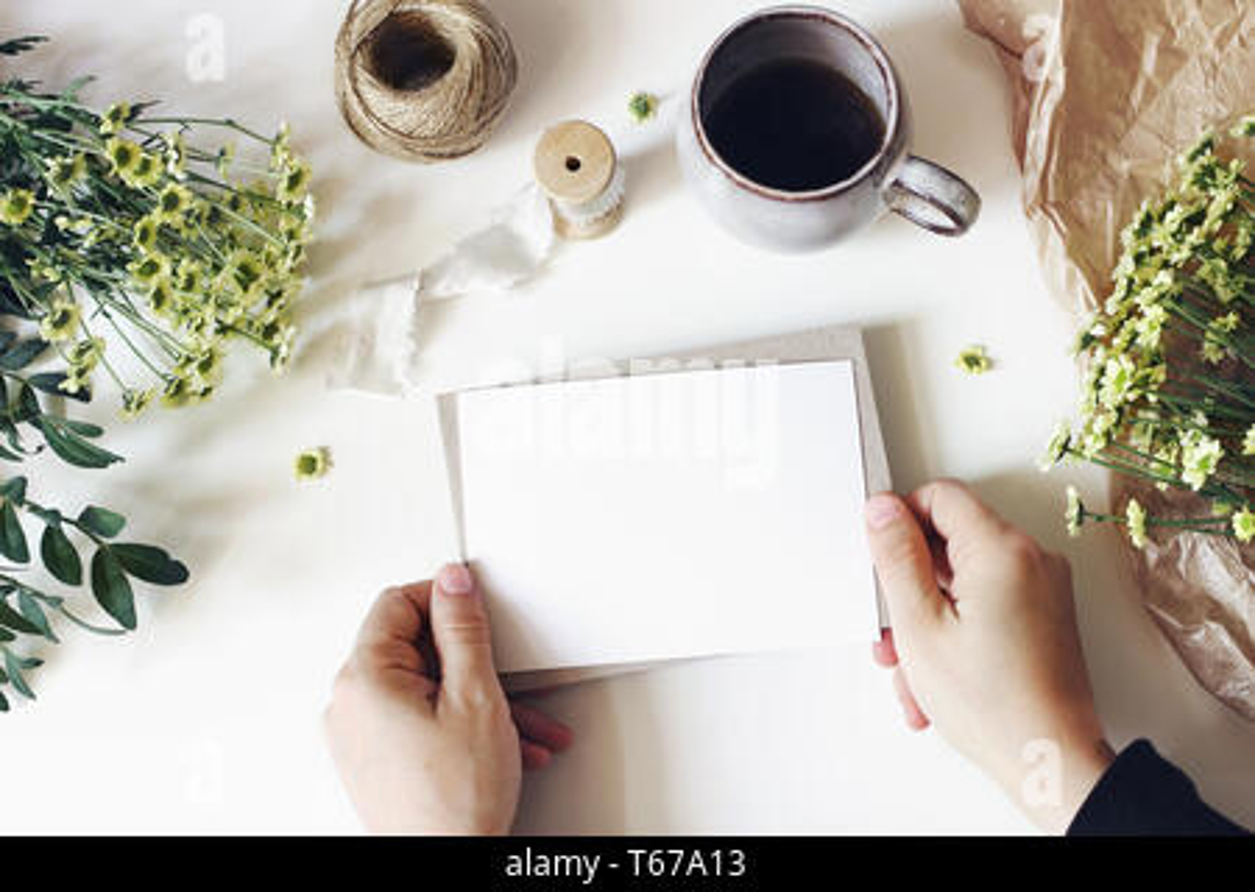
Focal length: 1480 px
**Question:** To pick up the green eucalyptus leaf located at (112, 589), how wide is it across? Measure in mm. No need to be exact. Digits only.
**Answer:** 15

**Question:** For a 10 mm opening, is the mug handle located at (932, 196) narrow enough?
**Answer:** No.

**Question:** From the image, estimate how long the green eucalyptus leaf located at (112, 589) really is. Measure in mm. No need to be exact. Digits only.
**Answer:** 35

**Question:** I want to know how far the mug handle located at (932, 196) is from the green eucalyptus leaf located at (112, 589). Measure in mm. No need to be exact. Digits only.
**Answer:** 370

